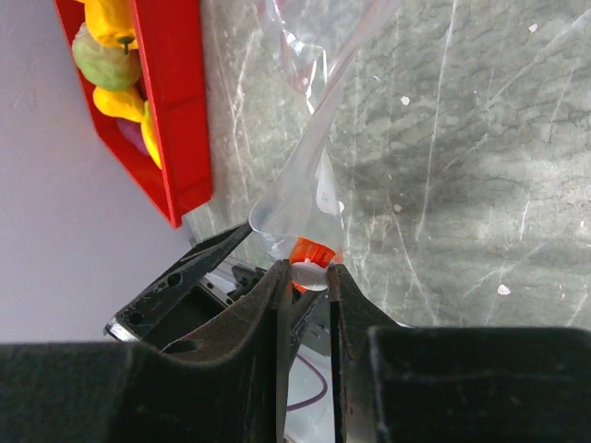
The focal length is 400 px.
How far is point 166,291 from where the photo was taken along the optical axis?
0.26 metres

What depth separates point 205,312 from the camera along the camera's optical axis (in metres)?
0.31

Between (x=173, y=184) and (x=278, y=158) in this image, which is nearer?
(x=278, y=158)

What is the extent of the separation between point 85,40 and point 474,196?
550 mm

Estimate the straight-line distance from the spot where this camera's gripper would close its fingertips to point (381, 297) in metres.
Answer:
0.29

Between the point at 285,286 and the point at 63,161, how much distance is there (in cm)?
75.4

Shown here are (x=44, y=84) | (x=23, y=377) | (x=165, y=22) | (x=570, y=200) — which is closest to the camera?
(x=23, y=377)

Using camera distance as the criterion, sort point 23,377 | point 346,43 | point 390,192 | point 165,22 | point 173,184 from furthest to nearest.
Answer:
point 173,184 > point 165,22 > point 390,192 > point 346,43 > point 23,377

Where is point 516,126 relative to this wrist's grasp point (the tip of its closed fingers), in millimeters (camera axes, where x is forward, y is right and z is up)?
(81, 127, 75)

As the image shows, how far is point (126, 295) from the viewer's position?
827 millimetres

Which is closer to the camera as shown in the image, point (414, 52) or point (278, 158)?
point (414, 52)

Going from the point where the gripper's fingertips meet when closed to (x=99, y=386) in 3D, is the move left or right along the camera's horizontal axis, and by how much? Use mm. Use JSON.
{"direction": "left", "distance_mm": 22}

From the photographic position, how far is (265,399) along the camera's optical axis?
7.7 cm

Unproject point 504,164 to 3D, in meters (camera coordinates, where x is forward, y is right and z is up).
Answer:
(0.246, 0.134, 0.037)

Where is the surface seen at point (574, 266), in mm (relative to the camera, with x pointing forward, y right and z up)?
(238, 176, -28)

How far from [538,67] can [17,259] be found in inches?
31.81

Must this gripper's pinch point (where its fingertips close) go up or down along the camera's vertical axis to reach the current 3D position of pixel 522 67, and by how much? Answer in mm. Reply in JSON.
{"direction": "up", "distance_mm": 104}

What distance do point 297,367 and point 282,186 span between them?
59.2 centimetres

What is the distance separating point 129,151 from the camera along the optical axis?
0.73m

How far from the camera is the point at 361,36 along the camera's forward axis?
0.28m

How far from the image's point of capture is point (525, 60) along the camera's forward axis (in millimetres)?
210

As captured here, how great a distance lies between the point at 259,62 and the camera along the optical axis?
406 millimetres

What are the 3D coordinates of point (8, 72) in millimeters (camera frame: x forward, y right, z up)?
(685, -466, 243)

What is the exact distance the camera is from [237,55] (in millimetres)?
431

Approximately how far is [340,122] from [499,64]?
15.1cm

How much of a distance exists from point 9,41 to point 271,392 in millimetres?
821

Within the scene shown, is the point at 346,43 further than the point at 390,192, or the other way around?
the point at 390,192
